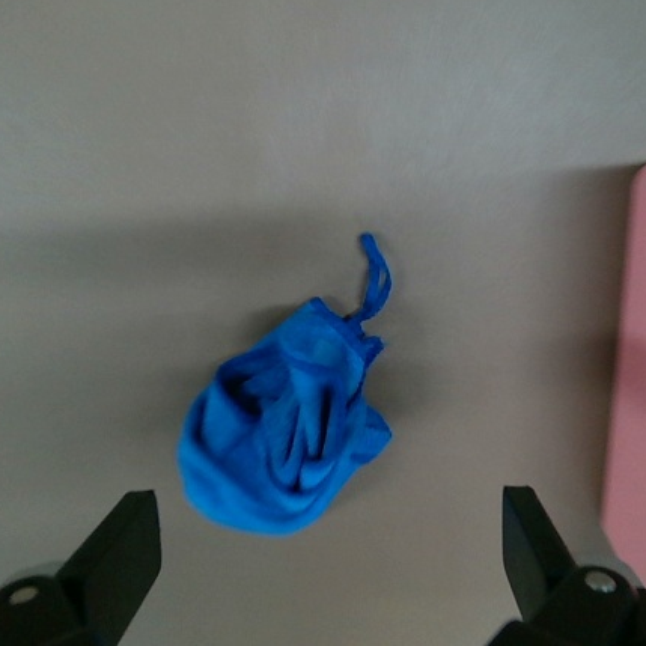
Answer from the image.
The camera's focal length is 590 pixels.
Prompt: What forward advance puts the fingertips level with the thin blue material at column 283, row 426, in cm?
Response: About 9.6 centimeters along the axis.

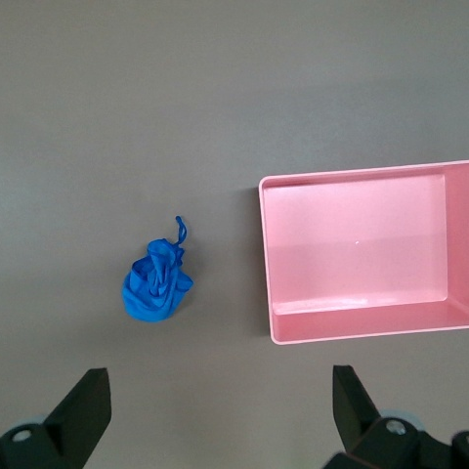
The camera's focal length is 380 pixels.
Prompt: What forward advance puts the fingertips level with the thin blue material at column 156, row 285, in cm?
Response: About 40.8 centimeters along the axis.

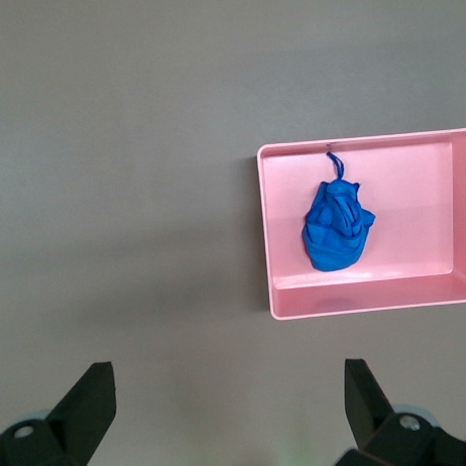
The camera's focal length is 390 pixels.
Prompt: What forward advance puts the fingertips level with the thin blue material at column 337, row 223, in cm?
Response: About 42.4 centimeters along the axis.

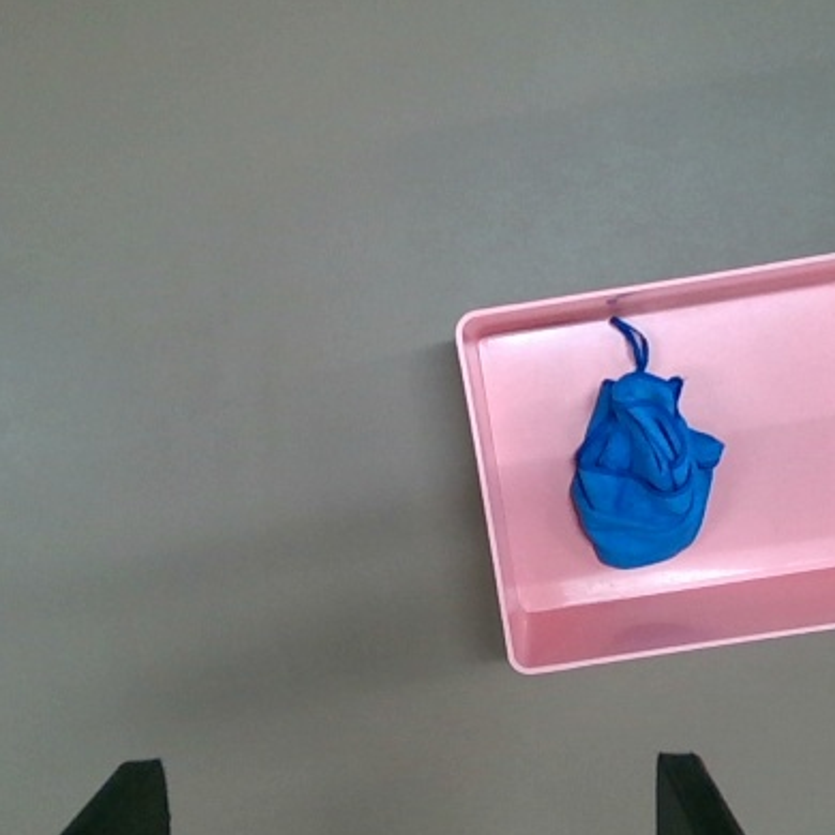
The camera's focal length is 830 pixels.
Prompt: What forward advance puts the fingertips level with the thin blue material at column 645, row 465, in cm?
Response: About 42.4 centimeters along the axis.

